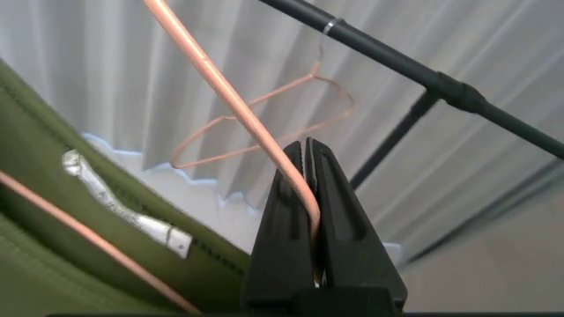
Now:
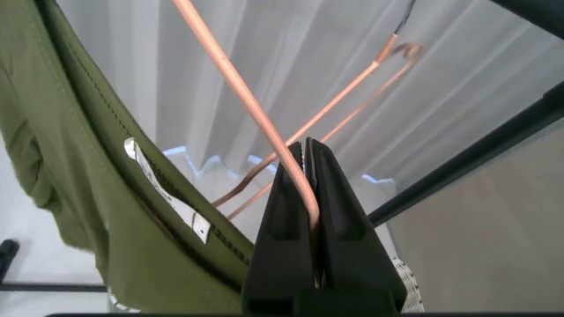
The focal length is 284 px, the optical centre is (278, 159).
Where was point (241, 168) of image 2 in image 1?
[258, 205]
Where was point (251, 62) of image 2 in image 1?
[279, 115]
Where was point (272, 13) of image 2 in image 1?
[299, 82]
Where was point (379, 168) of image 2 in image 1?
[384, 229]
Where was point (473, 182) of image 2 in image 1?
[470, 250]
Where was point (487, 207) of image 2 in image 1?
[482, 275]
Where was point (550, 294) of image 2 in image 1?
out of view
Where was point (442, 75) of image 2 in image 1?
[436, 146]
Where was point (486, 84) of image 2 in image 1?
[477, 158]
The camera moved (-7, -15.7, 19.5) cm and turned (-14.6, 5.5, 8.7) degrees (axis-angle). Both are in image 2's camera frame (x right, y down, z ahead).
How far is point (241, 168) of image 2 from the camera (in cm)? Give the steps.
Match in image 1: (258, 205)
Lens distortion: small
Corrected for the turn = (258, 205) rotated by (14.6, -5.5, -8.7) degrees = (232, 137)
Shift in y = 137 − 168 = -31 px
Pixels from centre = 137 − 159 = -22 px
Depth = (focal length × move down − pixels from centre × move ahead) ÷ shift = (284 × (-15.7) − (-22) × 19.5) ÷ (-31) = (-4458.8 − (-429)) ÷ (-31) = -4029.8 ÷ (-31) = 130.0 cm
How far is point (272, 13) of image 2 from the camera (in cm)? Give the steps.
Match in image 1: (299, 82)
Lens distortion: small
Corrected for the turn = (299, 82) rotated by (14.6, -5.5, -8.7) degrees = (253, -4)
Shift in x = 253 − 272 = -19 px
Pixels from centre = 253 − 278 = -25 px
Depth = (focal length × move right − pixels from centre × move ahead) ÷ shift = (284 × (-7) − (-25) × 19.5) ÷ (-19) = (-1988 − (-487.5)) ÷ (-19) = -1500.5 ÷ (-19) = 79.0 cm
